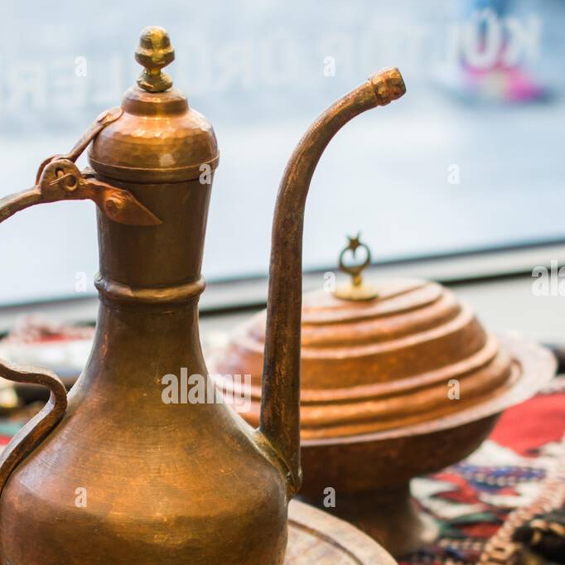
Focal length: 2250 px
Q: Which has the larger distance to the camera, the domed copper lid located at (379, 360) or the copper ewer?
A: domed copper lid
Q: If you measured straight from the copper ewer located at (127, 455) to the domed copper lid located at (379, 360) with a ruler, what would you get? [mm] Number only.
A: 373
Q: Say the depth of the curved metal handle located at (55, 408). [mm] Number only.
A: 1140
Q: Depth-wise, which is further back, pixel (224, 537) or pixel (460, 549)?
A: pixel (460, 549)
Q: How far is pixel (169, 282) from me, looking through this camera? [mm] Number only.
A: 1116
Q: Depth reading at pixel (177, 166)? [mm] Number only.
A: 1088
